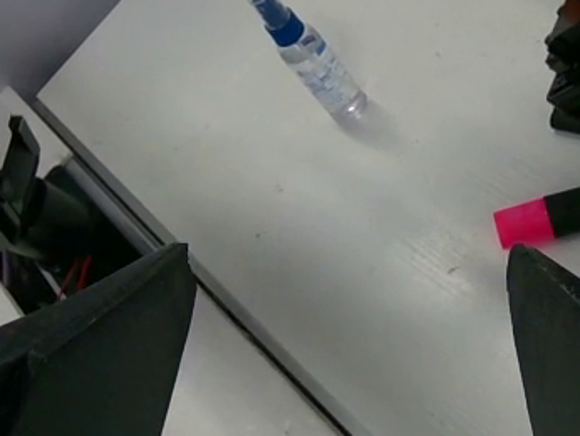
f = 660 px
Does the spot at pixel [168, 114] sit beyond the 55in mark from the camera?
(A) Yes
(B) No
B
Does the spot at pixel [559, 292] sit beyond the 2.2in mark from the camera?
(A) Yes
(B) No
A
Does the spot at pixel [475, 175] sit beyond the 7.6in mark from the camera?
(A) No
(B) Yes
B
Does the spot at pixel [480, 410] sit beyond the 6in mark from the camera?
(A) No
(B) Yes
B
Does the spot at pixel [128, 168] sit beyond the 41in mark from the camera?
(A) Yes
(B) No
B
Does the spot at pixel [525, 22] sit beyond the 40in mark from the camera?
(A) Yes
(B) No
B
